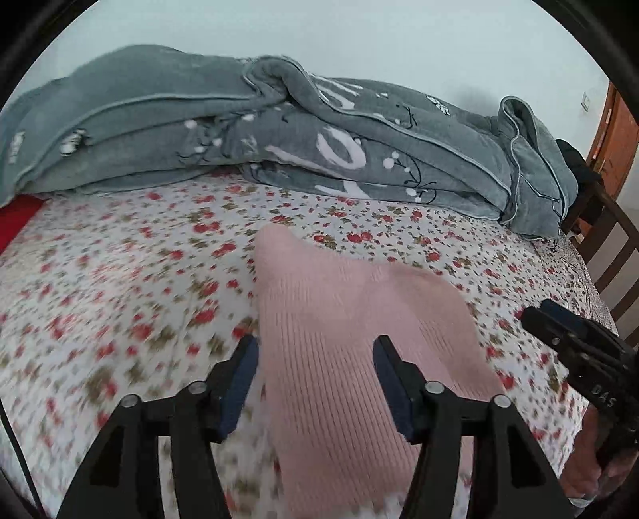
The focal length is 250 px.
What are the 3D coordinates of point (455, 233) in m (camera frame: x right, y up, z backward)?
(0.275, 0.086, -0.422)

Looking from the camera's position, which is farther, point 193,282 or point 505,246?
point 505,246

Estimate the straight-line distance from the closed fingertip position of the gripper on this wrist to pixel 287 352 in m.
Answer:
0.057

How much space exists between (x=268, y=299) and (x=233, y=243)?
14.3 cm

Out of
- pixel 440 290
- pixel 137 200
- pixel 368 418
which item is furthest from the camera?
pixel 137 200

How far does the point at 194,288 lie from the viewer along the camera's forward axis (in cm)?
25.6

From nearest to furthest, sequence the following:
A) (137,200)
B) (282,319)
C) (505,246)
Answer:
(282,319)
(137,200)
(505,246)

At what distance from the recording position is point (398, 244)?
370 millimetres

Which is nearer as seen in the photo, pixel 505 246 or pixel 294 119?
pixel 294 119

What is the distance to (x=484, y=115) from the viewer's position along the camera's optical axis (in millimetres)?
572

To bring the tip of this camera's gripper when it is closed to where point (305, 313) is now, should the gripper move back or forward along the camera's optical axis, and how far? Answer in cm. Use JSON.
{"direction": "forward", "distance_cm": 7.2}

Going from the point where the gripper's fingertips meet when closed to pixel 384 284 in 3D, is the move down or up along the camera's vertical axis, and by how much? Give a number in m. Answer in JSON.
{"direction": "up", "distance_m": 0.027}

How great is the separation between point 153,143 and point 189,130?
0.069 metres

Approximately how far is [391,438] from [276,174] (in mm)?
422

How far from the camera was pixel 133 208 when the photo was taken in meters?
0.331

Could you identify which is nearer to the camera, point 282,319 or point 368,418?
point 368,418

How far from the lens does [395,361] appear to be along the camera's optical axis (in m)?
0.096

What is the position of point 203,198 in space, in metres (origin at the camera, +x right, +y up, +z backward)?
(-0.193, 0.135, -0.376)

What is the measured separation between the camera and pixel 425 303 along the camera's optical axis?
0.230m

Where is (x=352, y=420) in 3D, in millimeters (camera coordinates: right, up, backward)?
(25, -95, -142)

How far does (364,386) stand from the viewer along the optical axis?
0.159 metres

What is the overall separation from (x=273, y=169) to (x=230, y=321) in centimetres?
29.6

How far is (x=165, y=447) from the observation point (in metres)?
0.139

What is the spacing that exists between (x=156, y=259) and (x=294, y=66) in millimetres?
398

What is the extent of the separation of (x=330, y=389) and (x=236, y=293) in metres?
0.153

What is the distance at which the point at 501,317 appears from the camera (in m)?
0.284

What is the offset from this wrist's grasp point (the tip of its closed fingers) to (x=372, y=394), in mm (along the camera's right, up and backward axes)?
(40, -46, -24)
